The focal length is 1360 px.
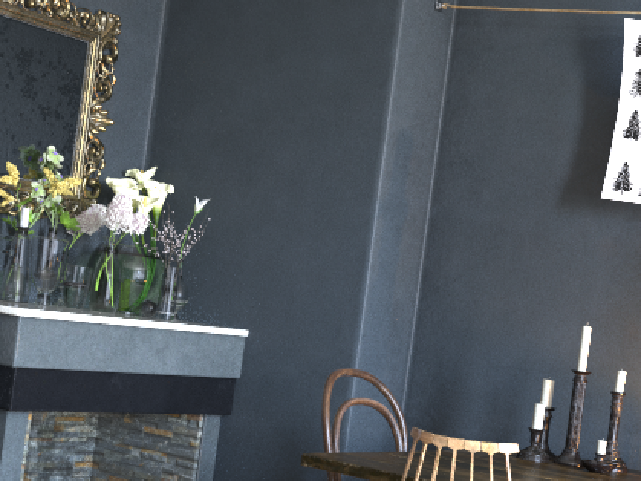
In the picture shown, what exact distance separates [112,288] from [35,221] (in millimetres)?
391

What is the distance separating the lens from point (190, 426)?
4.72 m

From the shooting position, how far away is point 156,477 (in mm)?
4792

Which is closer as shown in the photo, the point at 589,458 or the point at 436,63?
the point at 589,458

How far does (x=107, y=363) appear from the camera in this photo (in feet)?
14.0

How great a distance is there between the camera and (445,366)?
4585 millimetres

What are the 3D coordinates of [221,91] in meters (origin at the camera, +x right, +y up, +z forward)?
(-0.36, 0.54, 4.96)

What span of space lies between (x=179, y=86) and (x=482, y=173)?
123 centimetres

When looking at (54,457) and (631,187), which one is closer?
(631,187)

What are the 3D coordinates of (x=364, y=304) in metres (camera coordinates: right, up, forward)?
(0.15, -0.21, 4.46)

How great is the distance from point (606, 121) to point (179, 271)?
155 cm

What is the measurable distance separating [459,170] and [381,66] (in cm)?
45

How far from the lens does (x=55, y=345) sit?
161 inches

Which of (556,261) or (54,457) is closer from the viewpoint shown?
(556,261)

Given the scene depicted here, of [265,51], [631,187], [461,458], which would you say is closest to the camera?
[461,458]

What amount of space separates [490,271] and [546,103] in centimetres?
59

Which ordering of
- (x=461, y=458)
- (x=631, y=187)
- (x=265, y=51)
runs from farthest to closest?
1. (x=265, y=51)
2. (x=631, y=187)
3. (x=461, y=458)

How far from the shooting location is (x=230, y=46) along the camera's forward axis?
4.96 meters

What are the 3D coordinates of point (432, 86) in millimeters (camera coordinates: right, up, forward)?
(384, 525, 4666)

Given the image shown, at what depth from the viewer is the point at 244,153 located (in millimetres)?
4862

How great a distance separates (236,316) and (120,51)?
3.51 feet

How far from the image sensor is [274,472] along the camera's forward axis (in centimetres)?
461

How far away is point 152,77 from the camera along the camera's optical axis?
5161 mm
